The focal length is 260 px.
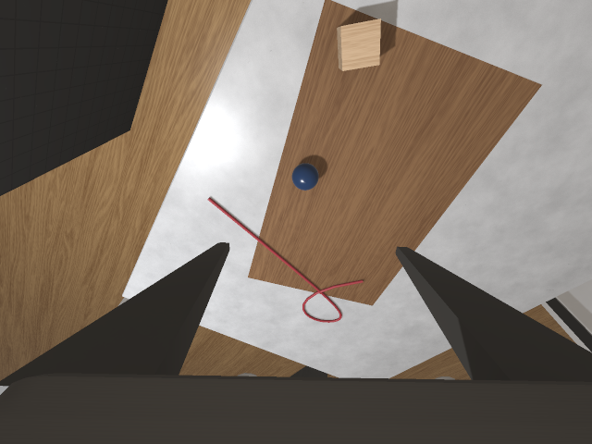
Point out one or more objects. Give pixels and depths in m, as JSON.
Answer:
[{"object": "cube", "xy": [359, 44], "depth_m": 0.268}, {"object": "ball", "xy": [305, 177], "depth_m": 0.359}]

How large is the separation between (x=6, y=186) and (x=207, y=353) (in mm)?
1833

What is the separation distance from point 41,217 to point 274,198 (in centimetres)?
154.0

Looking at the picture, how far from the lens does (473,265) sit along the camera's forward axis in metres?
0.496

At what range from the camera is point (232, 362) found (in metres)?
2.101

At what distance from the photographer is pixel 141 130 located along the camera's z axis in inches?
40.64

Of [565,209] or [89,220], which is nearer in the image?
[565,209]

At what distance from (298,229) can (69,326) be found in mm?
2314

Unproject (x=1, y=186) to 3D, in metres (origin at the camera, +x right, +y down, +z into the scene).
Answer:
(-0.670, -0.081, 0.582)

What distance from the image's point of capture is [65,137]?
0.693 meters

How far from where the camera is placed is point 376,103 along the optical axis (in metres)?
0.336

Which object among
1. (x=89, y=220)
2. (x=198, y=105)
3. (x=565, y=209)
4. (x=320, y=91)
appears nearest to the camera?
(x=320, y=91)

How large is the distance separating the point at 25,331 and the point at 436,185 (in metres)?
2.877

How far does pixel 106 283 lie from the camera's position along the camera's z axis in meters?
1.583

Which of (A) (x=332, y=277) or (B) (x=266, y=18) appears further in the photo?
(A) (x=332, y=277)

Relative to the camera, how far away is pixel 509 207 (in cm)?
42.0

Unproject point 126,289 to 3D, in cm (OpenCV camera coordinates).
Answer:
(-38.0, 15.0, 57.2)

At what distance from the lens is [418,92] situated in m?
0.327
